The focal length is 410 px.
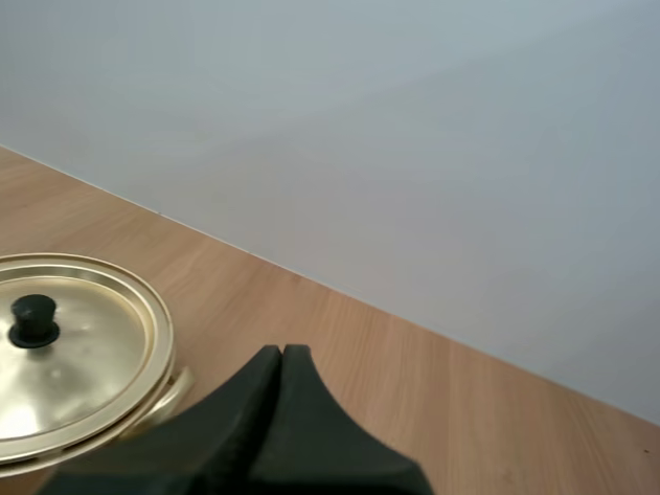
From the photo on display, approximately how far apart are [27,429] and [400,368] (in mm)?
336

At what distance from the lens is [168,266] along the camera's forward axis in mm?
478

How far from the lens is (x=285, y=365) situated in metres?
0.10

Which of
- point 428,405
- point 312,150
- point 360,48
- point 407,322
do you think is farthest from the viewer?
point 407,322

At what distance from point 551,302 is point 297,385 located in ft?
1.48

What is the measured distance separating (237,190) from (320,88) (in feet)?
0.54

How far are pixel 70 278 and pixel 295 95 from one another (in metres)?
0.27

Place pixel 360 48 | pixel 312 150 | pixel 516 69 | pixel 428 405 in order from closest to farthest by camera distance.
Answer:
pixel 516 69
pixel 360 48
pixel 428 405
pixel 312 150

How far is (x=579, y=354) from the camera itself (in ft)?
1.57

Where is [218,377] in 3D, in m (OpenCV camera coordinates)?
(-0.103, 0.120, 0.371)

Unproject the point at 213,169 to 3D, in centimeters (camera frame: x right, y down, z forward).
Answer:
(-14.3, -9.6, 49.9)

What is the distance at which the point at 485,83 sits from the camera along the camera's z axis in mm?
374

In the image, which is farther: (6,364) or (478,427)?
(478,427)

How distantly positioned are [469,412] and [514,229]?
0.20 metres

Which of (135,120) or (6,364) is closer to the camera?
(6,364)

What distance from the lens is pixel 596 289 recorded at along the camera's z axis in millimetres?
437

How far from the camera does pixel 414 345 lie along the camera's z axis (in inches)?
19.16

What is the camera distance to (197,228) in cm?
55.3

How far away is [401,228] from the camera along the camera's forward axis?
0.47 metres

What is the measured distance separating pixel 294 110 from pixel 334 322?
24.4cm

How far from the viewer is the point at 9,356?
9.59 inches

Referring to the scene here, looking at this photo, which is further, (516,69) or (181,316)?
(181,316)

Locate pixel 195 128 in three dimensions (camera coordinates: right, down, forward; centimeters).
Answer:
(-15.9, -14.1, 47.8)
